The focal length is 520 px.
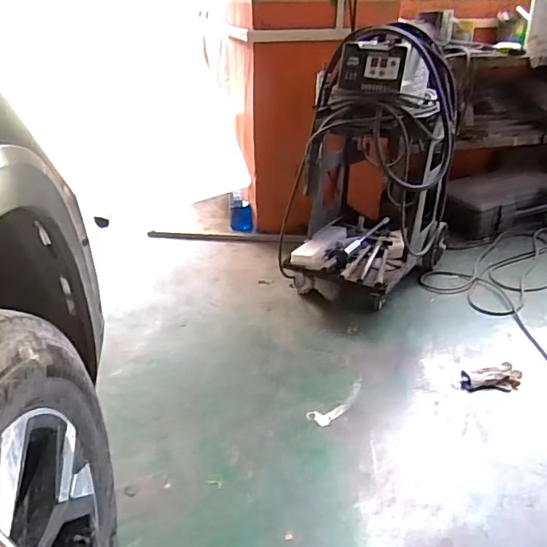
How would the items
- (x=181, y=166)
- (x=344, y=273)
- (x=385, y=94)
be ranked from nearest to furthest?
(x=385, y=94) < (x=344, y=273) < (x=181, y=166)

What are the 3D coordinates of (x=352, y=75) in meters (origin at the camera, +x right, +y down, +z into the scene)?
(0.252, -0.629, 1.641)

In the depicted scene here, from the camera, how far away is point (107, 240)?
7.544ft

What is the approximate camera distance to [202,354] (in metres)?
1.55

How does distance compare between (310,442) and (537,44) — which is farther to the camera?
(537,44)

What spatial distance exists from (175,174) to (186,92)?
433 mm

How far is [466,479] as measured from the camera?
3.915 feet

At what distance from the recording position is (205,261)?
215.4 centimetres

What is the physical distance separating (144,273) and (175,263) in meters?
0.14

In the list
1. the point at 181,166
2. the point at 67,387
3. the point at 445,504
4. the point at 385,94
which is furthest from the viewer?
the point at 181,166

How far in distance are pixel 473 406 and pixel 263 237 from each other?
1180 millimetres

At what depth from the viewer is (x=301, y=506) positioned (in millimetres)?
1145

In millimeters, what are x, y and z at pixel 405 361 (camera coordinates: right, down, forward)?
(405, 271, 1591)

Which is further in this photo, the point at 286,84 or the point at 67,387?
the point at 286,84

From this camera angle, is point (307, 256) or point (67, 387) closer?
point (67, 387)

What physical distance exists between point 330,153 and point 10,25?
1532 mm

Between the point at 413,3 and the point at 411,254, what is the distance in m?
1.35

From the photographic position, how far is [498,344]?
65.27 inches

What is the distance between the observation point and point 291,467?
48.67 inches

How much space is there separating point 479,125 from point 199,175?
57.42 inches

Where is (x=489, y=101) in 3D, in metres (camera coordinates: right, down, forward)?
(1.069, -0.853, 2.564)

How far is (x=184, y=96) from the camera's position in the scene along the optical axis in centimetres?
273.5

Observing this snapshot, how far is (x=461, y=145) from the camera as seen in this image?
7.360 feet
